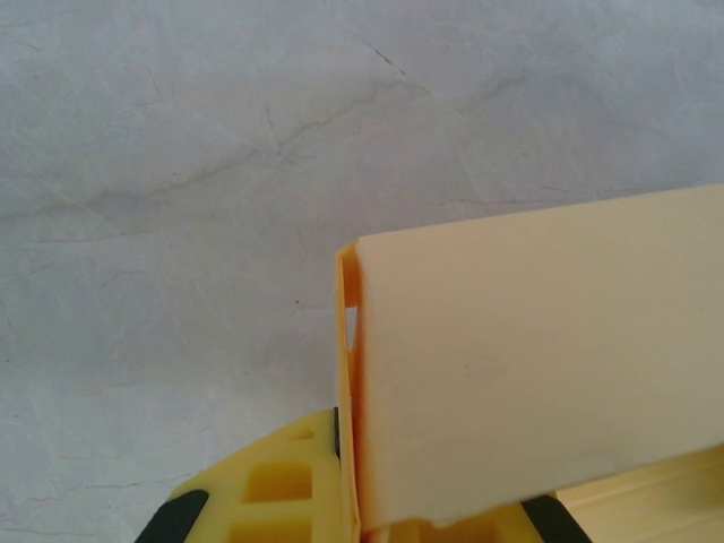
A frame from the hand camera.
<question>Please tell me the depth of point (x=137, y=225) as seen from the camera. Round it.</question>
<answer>about 7 inches</answer>
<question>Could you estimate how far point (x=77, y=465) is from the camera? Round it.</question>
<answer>about 6 inches</answer>
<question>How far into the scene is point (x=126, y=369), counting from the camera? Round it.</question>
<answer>about 6 inches</answer>
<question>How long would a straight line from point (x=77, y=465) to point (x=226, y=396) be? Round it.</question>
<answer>about 2 inches</answer>
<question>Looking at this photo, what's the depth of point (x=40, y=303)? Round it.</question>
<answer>about 6 inches</answer>
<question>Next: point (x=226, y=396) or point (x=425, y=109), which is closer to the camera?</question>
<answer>point (x=226, y=396)</answer>
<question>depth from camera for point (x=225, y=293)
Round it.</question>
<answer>about 7 inches</answer>
